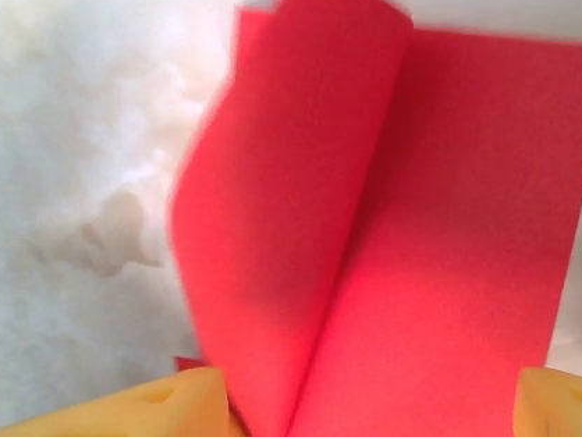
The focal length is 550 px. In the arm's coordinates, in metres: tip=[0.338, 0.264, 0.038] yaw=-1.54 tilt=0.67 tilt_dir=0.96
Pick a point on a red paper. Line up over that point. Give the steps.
Red paper: pixel (410, 265)
Going straight down, the gripper lands at: (445, 341)
Error right in the picture ~ -0.008 m
Error up in the picture ~ 0.015 m
Picture right, in the arm's axes = (cos(yaw), sin(yaw)) = (cos(-1.54), sin(-1.54)) = (0.031, -1.000)
Picture up, in the arm's axes = (-sin(yaw), cos(yaw)) = (1.000, 0.031)
Move = error right * picture right + error up * picture up = -0.008 * (0.031, -1.000) + 0.015 * (1.000, 0.031) = (0.015, 0.008) m
Goal = tip + move = (0.338, 0.264) + (0.015, 0.008) = (0.353, 0.272) m
Length of the move = sqrt(0.015**2 + 0.008**2) = 0.017 m
Already lined up (within 0.02 m)? 0.017 < 0.02, so yes
